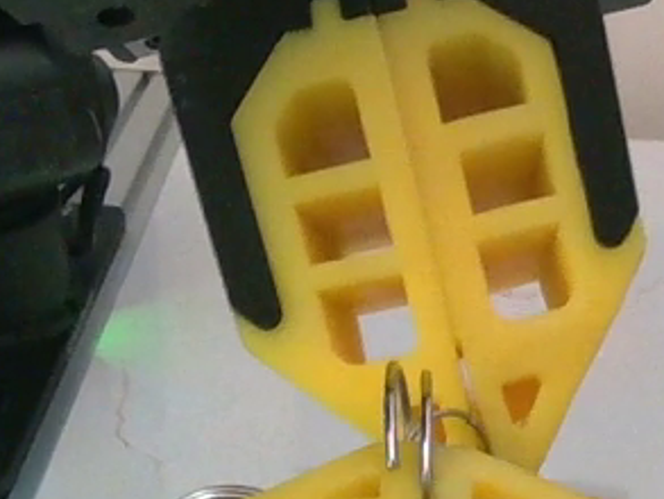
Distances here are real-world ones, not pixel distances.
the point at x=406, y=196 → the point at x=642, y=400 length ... 324 millimeters
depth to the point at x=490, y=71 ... 107 millimeters
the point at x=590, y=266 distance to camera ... 105 millimeters
